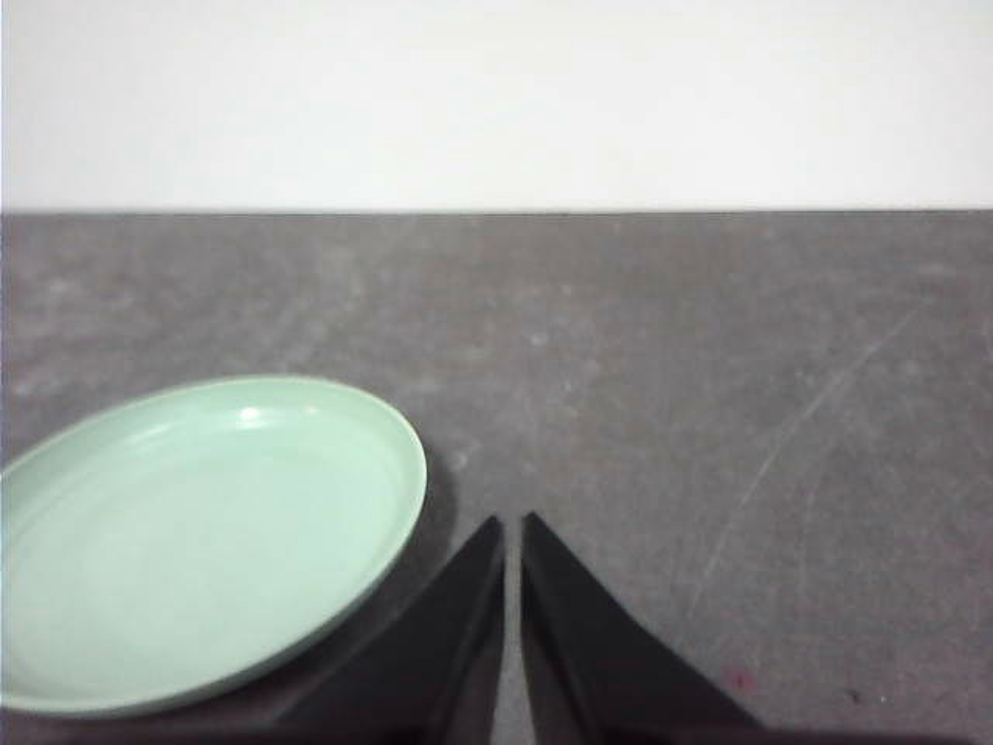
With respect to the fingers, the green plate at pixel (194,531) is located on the left.
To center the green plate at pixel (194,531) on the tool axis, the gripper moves 14.3 centimeters left and 11.2 centimeters down.
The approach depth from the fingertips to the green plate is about 16.7 centimeters.
